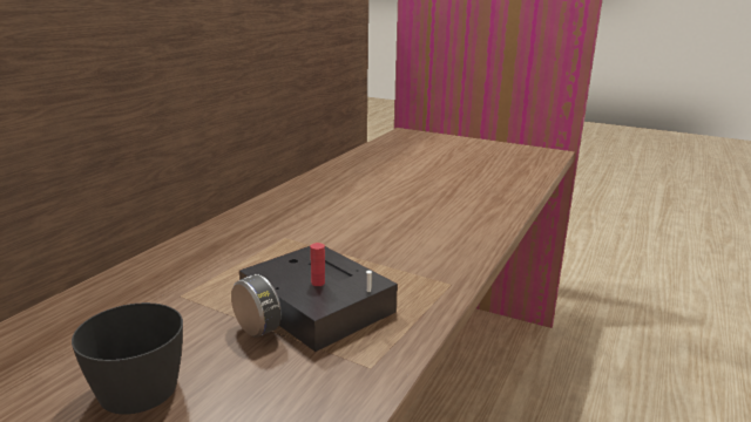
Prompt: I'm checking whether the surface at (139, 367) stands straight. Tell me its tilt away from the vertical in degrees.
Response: 7°

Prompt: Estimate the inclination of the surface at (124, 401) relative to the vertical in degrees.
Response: 13°

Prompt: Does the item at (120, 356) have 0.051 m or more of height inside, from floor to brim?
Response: yes

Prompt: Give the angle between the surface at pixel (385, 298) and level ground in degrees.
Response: 90°

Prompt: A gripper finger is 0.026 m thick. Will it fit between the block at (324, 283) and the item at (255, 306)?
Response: no

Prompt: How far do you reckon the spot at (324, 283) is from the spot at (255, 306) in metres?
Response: 0.122 m

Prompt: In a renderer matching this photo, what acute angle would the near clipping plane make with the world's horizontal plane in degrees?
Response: 68°

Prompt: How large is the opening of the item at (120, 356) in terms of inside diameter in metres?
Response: 0.120 m

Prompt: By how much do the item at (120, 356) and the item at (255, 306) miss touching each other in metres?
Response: 0.102 m

